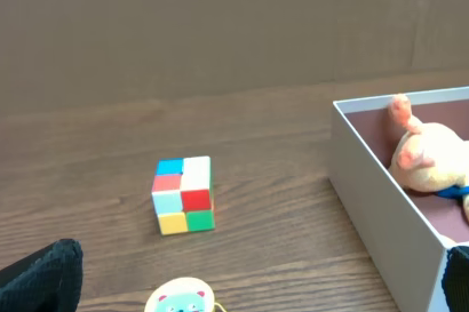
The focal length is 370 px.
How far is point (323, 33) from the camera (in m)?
0.597
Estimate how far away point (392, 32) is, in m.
0.618
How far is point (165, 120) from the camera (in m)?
0.537
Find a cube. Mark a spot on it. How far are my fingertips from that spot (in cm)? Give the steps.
Where the fingertips would meet: pixel (261, 258), depth ≈ 9.5 cm
Cube: pixel (181, 183), depth ≈ 32.2 cm
Ahead = object depth - fingertip depth = 32.2 - 9.5 = 22.7 cm
Right of the fingertips ≈ -7.2 cm
Down from the fingertips ≈ 1.5 cm
Distance = √(ahead² + right² + down²) = √(22.7² + (-7.2)² + 1.5²) = 23.9 cm
